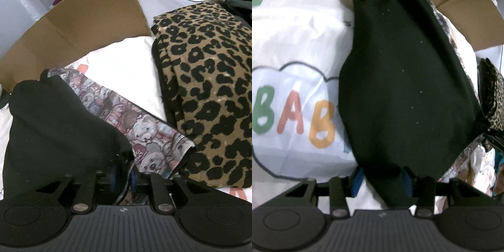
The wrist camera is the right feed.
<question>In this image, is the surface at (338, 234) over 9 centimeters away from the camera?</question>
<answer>Nope</answer>
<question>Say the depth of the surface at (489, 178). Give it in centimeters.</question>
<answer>35.4 centimeters</answer>
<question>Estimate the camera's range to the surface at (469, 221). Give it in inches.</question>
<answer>1.6 inches</answer>
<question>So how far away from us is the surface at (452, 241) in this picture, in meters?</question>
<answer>0.032 meters</answer>
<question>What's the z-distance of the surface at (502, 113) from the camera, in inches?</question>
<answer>13.1 inches</answer>
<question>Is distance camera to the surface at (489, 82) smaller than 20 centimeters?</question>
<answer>Nope</answer>
